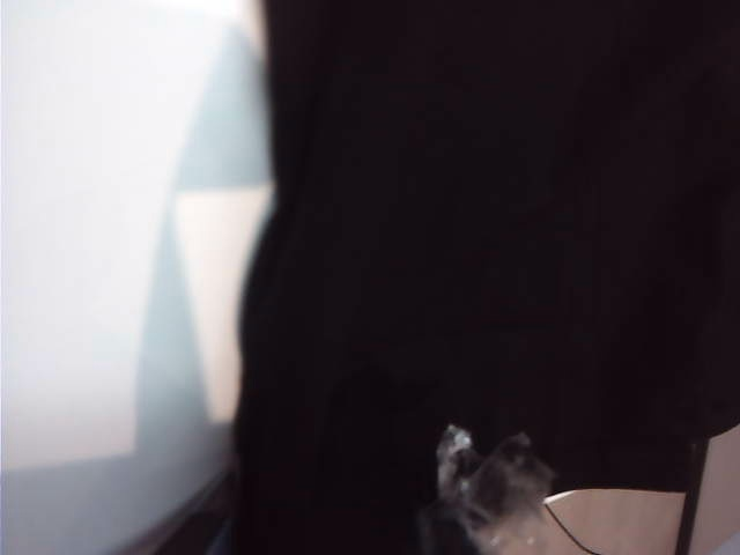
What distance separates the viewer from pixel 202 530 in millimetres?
79

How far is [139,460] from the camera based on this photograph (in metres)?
0.09

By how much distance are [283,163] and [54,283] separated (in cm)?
4.2

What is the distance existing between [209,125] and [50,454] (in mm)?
59

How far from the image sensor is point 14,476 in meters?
0.08

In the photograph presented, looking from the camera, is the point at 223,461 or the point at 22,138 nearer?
the point at 22,138

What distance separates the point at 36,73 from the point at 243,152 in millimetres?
31

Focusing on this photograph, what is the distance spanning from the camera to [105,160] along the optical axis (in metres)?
0.08

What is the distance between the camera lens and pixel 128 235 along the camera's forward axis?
0.08 m

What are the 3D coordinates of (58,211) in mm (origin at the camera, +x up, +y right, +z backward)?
(10, -47, -78)

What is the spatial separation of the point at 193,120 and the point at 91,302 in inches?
1.31

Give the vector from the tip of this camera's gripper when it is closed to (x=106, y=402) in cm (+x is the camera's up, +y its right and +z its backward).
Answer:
(1.7, -3.6, 0.8)

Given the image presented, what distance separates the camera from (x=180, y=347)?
9.3cm

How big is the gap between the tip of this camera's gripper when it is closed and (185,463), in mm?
27

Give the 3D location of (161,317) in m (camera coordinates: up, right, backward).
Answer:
(-0.007, -0.037, -0.090)

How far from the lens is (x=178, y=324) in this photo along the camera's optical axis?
3.61 inches

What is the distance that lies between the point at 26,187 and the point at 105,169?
1.1 centimetres

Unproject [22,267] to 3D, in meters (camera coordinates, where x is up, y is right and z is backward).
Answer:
(0.002, -0.052, -0.077)

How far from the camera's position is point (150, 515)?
9.5cm

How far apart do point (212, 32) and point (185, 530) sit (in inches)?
3.06

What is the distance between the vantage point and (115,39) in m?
0.08
